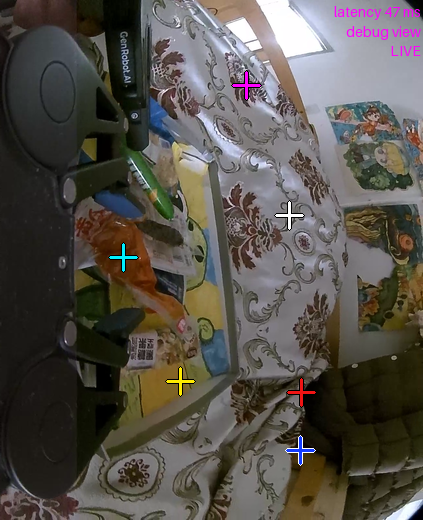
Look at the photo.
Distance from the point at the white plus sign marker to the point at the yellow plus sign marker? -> 42.3 cm.
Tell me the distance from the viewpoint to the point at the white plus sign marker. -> 51.9 cm.
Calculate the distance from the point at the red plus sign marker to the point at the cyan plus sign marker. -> 57.0 cm.
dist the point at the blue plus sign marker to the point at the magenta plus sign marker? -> 91.1 cm.
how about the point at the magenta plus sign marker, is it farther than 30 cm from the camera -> Yes.
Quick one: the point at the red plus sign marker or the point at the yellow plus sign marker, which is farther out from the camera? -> The point at the red plus sign marker.
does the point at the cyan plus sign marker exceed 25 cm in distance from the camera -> No.
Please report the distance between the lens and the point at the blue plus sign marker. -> 42.6 cm.
